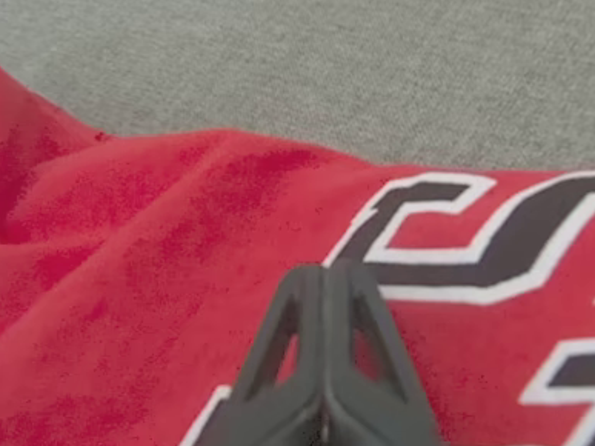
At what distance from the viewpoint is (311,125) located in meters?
0.178

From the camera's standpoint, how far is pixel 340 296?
9.5 cm

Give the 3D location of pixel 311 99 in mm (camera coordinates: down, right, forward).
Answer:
(-30, 3, 186)

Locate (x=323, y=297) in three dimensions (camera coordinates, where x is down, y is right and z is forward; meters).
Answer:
(0.010, 0.003, 0.096)

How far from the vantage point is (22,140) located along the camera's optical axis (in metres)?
0.157

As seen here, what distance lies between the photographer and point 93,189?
14.8cm

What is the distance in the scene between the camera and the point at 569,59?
0.162 m

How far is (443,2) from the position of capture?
0.196 meters

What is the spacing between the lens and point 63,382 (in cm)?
12.1

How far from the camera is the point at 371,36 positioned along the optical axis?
0.195 meters

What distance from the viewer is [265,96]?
19.4 centimetres

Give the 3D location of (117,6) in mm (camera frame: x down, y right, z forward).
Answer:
(-73, -61, 265)
